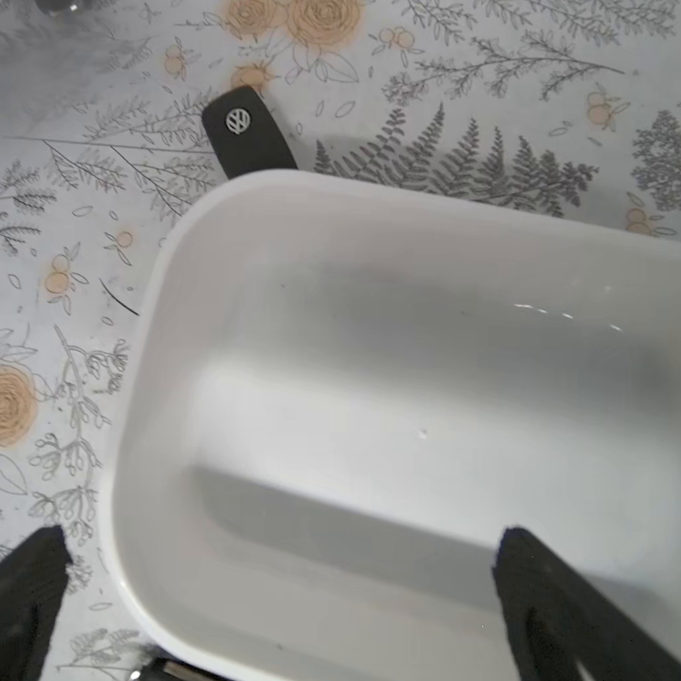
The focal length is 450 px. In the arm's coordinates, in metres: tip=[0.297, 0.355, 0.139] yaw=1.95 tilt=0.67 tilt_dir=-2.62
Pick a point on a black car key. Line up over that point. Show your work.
Black car key: at (249, 143)
Going straight down, the gripper lands at: (309, 467)
Error right in the image ≈ -0.029 m
Error up in the image ≈ 0.147 m
Image right, in the arm's axes = (cos(yaw), sin(yaw)) = (cos(1.95), sin(1.95)) = (-0.370, 0.929)
Image up, in the arm's axes = (-sin(yaw), cos(yaw)) = (-0.929, -0.370)
Move = error right × image right + error up × image up = -0.029 × (-0.370, 0.929) + 0.147 × (-0.929, -0.370) = (-0.126, -0.081) m
New position = tip + move = (0.297, 0.355) + (-0.126, -0.081) = (0.171, 0.274) m
Distance to move = √((-0.126)² + (-0.081)²) = 0.150 m
Already lined up (within 0.02 m)? 0.150 ≥ 0.02, so no
